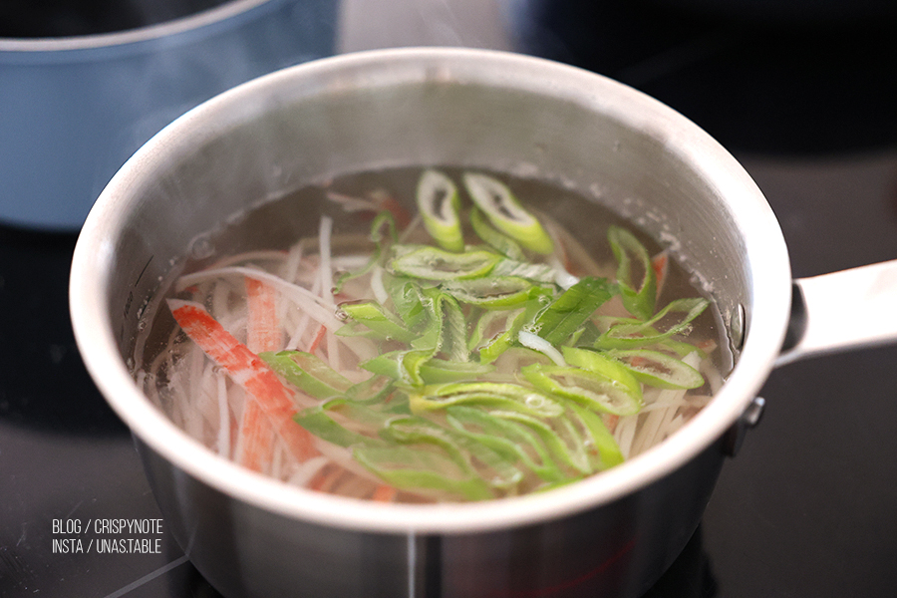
From the viewpoint of this photo, the imitation crab stick at (259, 343) is 13.4 inches away.
To fit around the imitation crab stick at (259, 343), the fingers should spread 0.3 inches.
The length of the soup in pot at (431, 339) is about 6.5 inches.
At full length, the sliced green onion at (484, 398) measures close to 1.6 inches.
